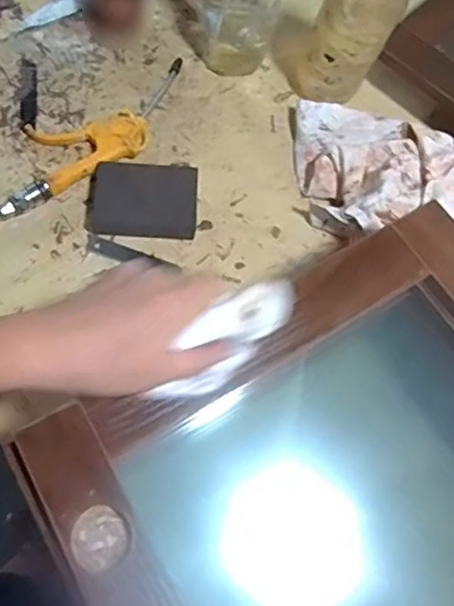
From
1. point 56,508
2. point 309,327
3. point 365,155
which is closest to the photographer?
point 56,508

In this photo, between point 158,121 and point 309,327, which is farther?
point 158,121

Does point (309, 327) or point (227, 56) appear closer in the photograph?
point (309, 327)

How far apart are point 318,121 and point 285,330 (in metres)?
0.303

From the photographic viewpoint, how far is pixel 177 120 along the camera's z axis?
0.631 m

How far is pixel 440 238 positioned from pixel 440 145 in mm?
174

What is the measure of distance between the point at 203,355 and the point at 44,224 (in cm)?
26.3

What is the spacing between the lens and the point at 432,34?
659 millimetres

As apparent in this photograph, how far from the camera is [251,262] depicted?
0.589m

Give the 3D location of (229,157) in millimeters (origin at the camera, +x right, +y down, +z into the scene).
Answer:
(1, -157, 625)

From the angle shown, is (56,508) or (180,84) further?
(180,84)

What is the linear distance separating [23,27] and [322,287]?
18.98 inches

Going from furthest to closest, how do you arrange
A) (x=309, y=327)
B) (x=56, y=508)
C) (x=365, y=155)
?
(x=365, y=155)
(x=309, y=327)
(x=56, y=508)

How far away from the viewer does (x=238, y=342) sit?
399 mm

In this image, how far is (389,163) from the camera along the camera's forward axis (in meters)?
0.590

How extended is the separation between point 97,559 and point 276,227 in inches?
13.90

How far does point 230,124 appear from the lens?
640 mm

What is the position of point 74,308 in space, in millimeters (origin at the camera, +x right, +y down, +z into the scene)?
(-96, 2, 370)

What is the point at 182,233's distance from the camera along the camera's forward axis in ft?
1.893

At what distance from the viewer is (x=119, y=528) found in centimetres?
37.2

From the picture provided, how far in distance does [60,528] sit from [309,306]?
211mm

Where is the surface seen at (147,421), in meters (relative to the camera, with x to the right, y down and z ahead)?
(-0.051, 0.072, 0.384)

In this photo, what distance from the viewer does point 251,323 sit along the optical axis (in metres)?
0.385
